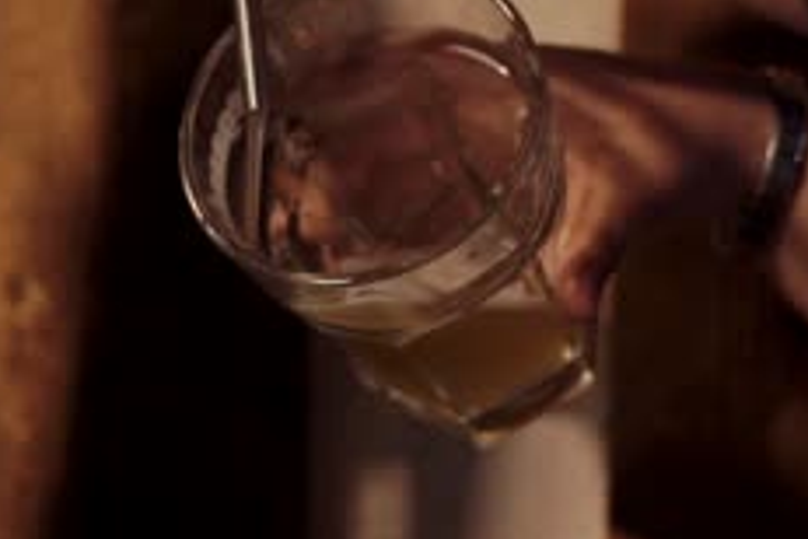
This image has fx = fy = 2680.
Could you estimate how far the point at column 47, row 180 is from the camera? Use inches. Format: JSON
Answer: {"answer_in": 34.5}
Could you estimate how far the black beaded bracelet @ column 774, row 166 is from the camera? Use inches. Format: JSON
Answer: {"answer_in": 31.4}
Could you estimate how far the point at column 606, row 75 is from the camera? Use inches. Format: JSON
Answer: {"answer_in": 31.4}
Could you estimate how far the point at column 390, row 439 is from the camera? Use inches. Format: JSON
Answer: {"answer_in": 36.1}
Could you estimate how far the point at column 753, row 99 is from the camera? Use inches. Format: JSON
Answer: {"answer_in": 31.4}
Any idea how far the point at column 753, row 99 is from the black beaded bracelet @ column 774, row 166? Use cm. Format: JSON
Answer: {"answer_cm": 2.1}
